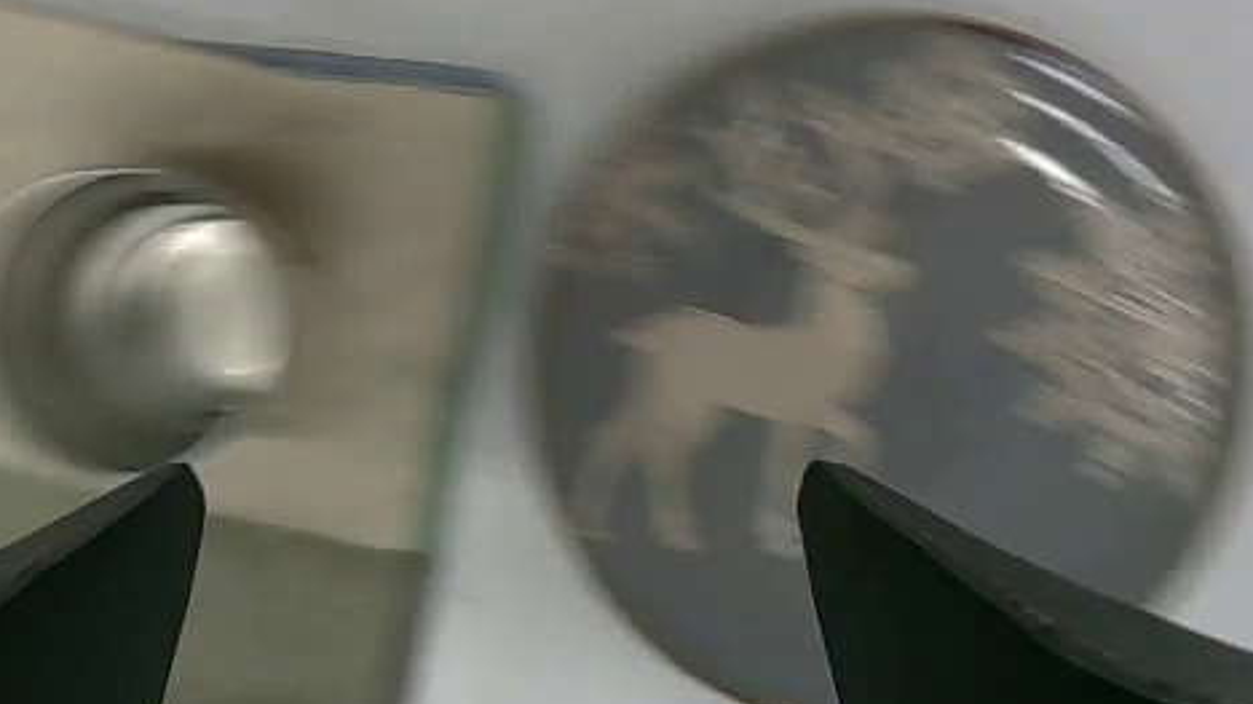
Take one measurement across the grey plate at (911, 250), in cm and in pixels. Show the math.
Real size ≈ 20.9 cm
Opposite edges: (553, 476), (1220, 217)
Apparent size = √((1220 - 553)² + (476 - 217)²) = 716 px
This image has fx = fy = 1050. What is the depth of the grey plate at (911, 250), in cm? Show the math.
Depth = focal length · real size / apparent size = 1050 · 20.9 / 716 = 30.6 cm
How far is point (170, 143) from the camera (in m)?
0.314
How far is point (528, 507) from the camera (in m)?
0.339
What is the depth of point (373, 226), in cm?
32.5
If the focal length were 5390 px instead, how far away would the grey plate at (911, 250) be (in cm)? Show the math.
Depth = focal length · real size / apparent size = 5390 · 20.9 / 716 = 157.3 cm
